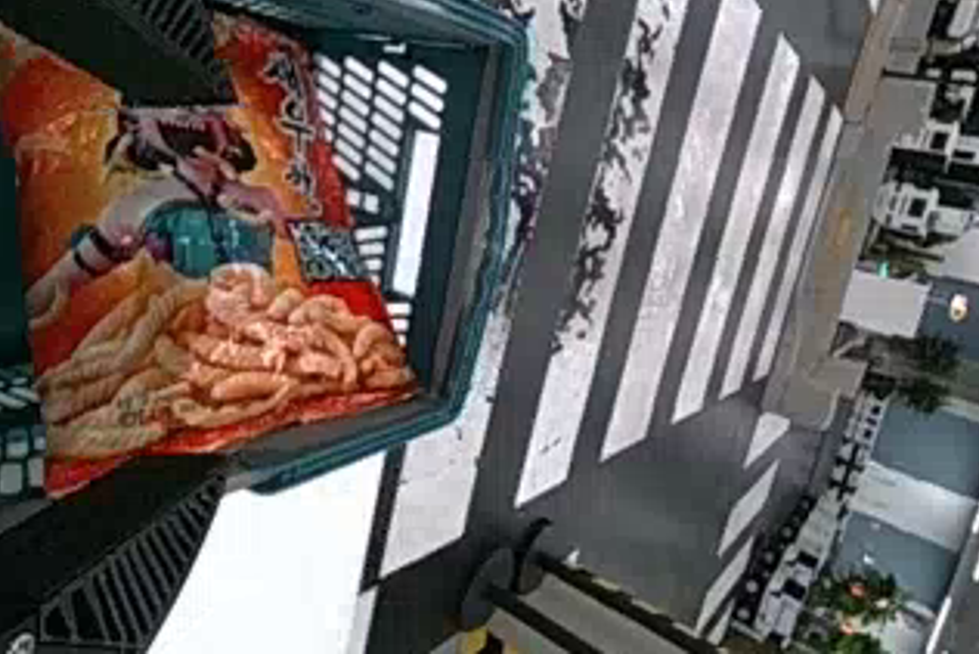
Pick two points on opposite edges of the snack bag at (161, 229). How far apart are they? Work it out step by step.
Real size ≈ 14.0 cm
Edges: (24, 252), (342, 199)
Apparent size = sqrt((342 - 24)^2 + (252 - 199)^2) = 322 px
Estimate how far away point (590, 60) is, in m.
2.12
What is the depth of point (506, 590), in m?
2.59
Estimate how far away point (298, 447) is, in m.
0.28
